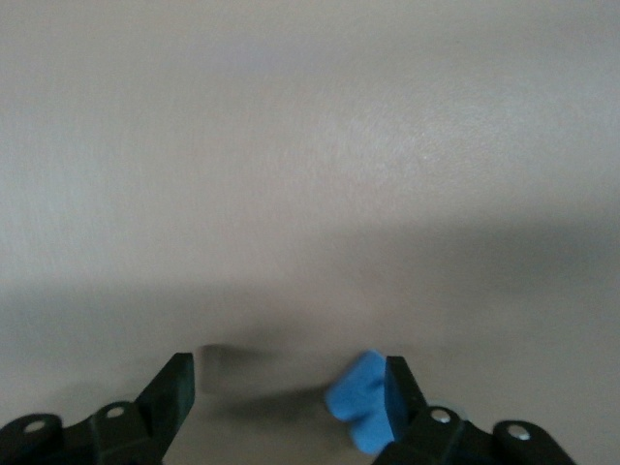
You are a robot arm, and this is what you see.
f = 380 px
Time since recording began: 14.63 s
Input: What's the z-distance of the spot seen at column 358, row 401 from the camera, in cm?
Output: 15.5
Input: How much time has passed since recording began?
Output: 14.63 seconds
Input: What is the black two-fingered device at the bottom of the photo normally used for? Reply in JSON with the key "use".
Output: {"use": "gripping and picking up objects"}
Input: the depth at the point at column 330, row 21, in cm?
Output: 15.9
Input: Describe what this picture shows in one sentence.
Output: Two black gripper fingers are spread apart over a plain, shiny greyish surface, with a small blue object beside the right finger.
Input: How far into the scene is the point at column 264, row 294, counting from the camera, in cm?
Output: 15.9
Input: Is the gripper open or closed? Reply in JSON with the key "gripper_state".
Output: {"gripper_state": "open"}
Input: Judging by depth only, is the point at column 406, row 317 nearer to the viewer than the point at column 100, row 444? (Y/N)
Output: N
